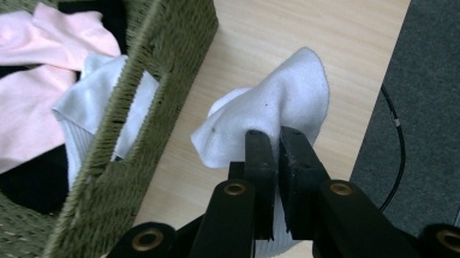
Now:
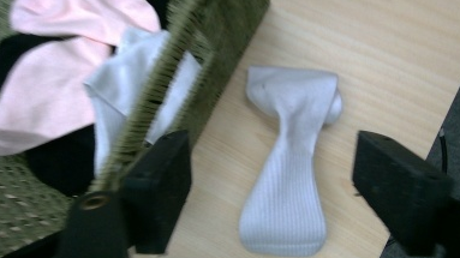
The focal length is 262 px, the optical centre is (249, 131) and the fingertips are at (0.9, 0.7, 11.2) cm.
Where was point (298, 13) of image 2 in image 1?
[244, 32]
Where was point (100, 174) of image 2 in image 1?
[73, 187]
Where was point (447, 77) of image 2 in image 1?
[371, 78]
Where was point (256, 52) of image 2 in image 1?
[209, 67]
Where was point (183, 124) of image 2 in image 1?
[146, 137]
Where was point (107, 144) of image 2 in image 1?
[78, 161]
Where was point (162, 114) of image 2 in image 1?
[127, 130]
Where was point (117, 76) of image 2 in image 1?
[83, 100]
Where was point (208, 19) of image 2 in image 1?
[158, 49]
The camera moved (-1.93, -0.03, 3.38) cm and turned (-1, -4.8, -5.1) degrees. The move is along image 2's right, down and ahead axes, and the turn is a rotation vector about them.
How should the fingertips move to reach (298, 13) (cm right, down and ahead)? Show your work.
Same point in image 1: (244, 32)
Lens distortion: small
Corrected for the turn = (244, 32) rotated by (1, 4.8, 5.1) degrees = (275, 27)
Shift in x = 275 - 298 = -23 px
Pixels from centre = 275 - 249 = 26 px
Depth = (focal length * move right - pixels from centre * move ahead) / shift = (262 * (-1.93) - 26 * 3.38) / (-23) = (-505.66 - 87.88) / (-23) = -593.54 / (-23) = 25.8 cm
Right of the camera = (x - centre x) * depth / focal length = (298 - 249) * 25.8 / 262 = 4.8 cm
Down from the camera = (y - centre y) * depth / focal length = (13 - 131) * 25.8 / 262 = -11.6 cm
From the fingertips = (right, down, depth) - fingertips = (4.8, -11.6, 25.8) - (0.9, 0.7, 11.2) = (3.9, -12.3, 14.6) cm
Would the fingertips close on that exact spot? no
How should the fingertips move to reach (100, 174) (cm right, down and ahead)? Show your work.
Same point in image 1: (73, 187)
Lens distortion: small
Corrected for the turn = (73, 187) rotated by (1, 4.8, 5.1) degrees = (100, 165)
Shift in y = 165 - 174 = -9 px, too small to triangulate
Estimated depth ~ 13.4 cm
Right of the camera = (x - centre x) * depth / focal length = (100 - 249) * 13.4 / 262 = -7.6 cm
Down from the camera = (y - centre y) * depth / focal length = (174 - 131) * 13.4 / 262 = 2.2 cm
From the fingertips = (right, down, depth) - fingertips = (-7.6, 2.2, 13.4) - (0.9, 0.7, 11.2) = (-8.5, 1.5, 2.2) cm
Would the fingertips close on that exact spot? no
